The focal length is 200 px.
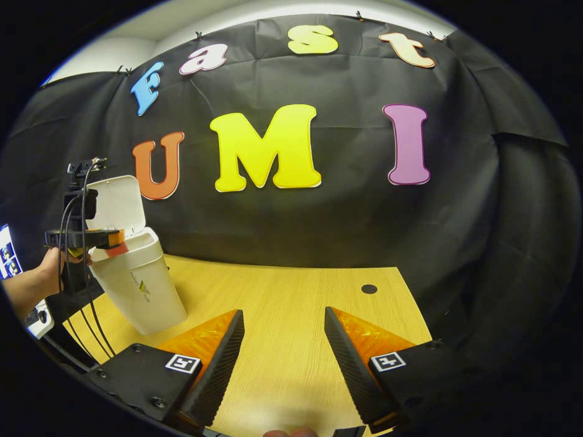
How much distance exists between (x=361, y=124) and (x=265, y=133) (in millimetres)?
286

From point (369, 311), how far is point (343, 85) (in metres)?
0.773

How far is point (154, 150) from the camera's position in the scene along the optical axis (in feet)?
1.996

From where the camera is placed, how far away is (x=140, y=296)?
333mm

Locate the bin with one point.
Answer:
(141, 287)

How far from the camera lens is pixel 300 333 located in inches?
16.18

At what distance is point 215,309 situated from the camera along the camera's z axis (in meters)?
0.503

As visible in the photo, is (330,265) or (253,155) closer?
(253,155)

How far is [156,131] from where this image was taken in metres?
0.590

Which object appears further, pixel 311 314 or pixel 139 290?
pixel 311 314

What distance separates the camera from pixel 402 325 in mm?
382

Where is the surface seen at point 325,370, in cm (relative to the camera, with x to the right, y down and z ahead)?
(7.4, 35.3, 29.0)

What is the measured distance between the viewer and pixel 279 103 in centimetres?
52.4

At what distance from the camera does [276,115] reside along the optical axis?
526mm

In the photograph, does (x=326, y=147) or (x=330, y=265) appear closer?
(x=326, y=147)

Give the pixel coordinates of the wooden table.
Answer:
[284, 287]

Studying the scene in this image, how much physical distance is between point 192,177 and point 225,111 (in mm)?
289

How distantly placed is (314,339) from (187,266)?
24.02 inches

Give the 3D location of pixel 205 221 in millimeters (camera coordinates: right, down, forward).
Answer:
(-310, 13, 673)
